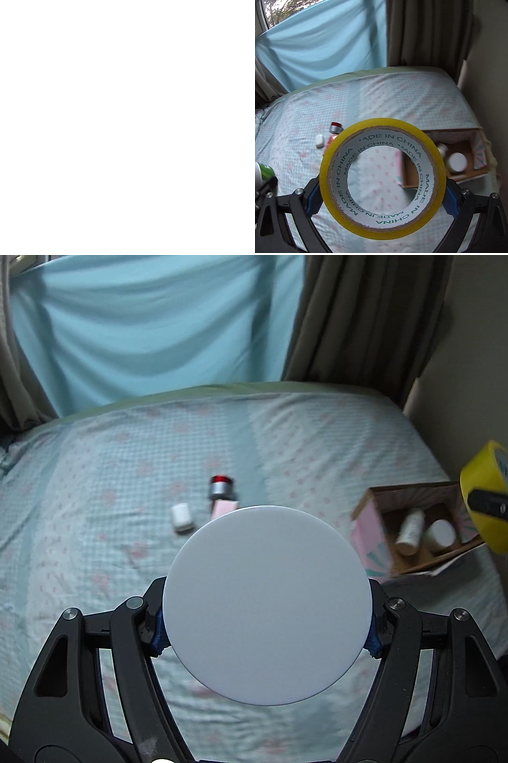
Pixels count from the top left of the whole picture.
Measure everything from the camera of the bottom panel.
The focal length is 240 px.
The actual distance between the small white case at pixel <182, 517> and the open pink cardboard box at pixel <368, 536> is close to 35.7 cm.
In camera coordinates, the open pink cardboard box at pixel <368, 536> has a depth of 41.2 cm.
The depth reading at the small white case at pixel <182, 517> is 45.9 cm.
